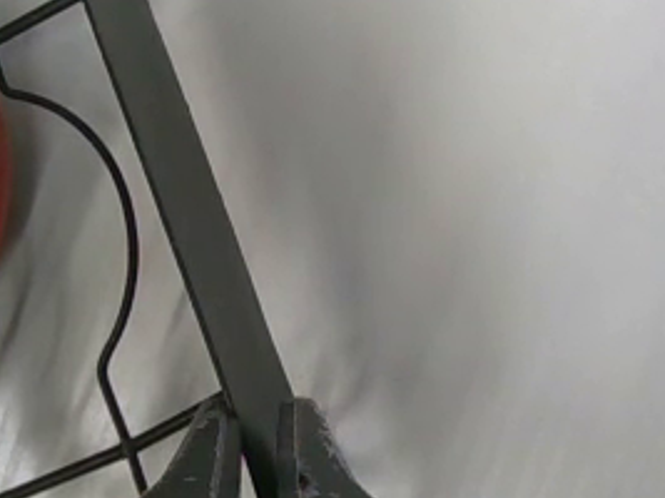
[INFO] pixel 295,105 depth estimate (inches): 8.3
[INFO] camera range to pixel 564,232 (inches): 7.7
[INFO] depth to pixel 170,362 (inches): 8.2
